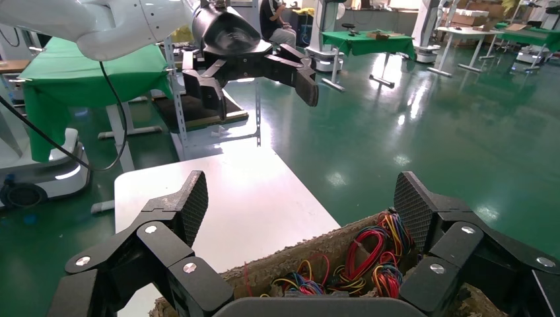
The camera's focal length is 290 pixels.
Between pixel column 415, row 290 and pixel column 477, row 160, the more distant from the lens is pixel column 477, row 160.
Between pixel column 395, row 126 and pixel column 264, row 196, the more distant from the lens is pixel column 395, row 126.
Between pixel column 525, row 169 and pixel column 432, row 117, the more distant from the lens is pixel column 432, row 117.
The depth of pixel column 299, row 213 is 82 cm.
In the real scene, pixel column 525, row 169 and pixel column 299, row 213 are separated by 253 cm, point to point.
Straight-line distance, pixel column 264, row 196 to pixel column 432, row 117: 288 cm.
